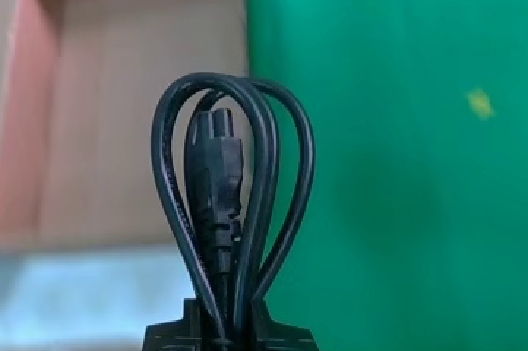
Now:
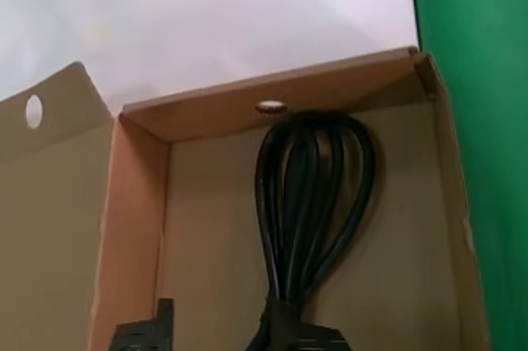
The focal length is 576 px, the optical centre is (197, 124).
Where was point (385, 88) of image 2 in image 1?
out of view
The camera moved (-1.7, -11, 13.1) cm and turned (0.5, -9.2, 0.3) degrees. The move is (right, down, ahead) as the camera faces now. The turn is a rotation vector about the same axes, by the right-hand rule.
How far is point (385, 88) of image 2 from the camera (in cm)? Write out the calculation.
Same point in image 1: out of view, so can't triangulate
Estimated depth ≈ 28.9 cm
